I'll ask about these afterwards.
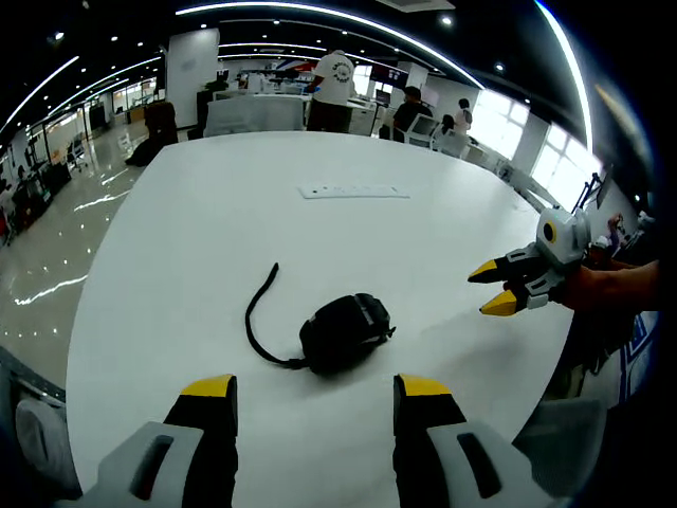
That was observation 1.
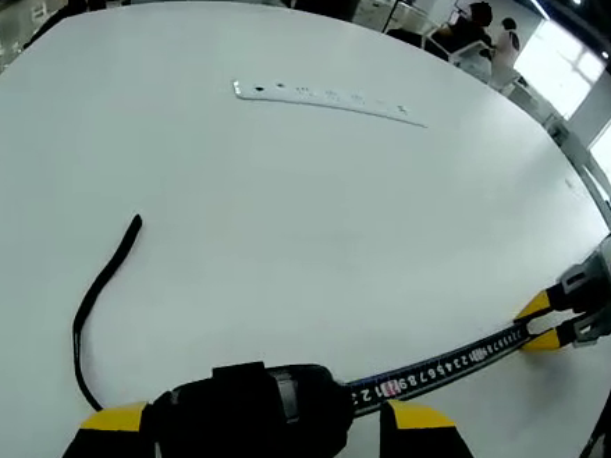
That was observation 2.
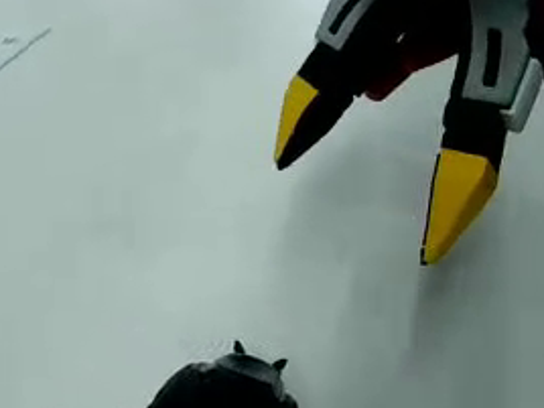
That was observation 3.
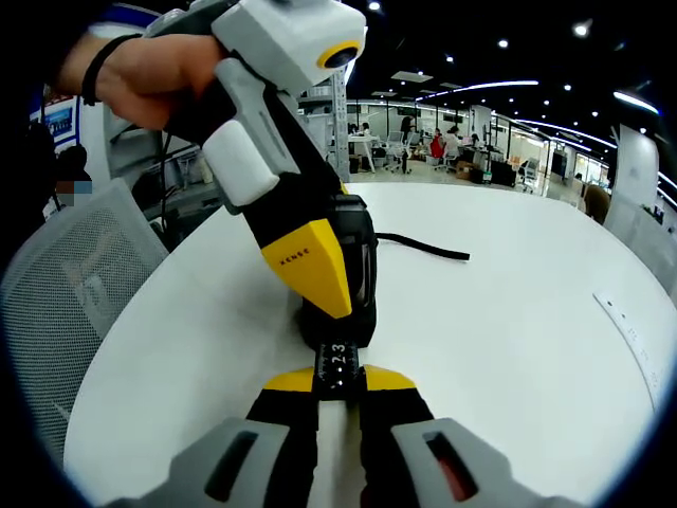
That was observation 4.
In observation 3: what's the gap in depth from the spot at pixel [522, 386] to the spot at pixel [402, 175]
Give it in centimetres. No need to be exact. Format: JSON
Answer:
{"result_cm": 9}
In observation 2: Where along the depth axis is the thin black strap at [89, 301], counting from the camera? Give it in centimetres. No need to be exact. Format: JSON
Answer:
{"result_cm": 15}
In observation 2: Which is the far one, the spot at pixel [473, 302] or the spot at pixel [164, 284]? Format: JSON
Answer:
{"result": "spot at pixel [473, 302]"}
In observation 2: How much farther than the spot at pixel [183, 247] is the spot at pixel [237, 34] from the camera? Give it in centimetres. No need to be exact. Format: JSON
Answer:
{"result_cm": 27}
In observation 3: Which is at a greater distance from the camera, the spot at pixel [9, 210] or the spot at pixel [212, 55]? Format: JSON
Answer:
{"result": "spot at pixel [212, 55]"}
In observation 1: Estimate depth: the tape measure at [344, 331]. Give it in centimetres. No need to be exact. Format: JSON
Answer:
{"result_cm": 18}
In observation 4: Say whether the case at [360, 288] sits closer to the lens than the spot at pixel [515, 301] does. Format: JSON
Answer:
{"result": true}
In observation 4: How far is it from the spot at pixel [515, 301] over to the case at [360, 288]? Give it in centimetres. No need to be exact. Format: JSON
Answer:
{"result_cm": 16}
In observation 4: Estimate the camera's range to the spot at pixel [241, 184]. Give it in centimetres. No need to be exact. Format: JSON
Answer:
{"result_cm": 7}
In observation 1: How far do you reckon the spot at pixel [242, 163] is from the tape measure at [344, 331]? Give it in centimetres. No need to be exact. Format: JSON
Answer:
{"result_cm": 56}
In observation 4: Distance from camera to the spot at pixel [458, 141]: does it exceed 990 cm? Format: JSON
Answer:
{"result": false}
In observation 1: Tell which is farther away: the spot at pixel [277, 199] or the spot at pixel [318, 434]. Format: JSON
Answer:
{"result": "spot at pixel [277, 199]"}
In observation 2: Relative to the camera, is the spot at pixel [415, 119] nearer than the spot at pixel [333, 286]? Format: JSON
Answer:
{"result": false}
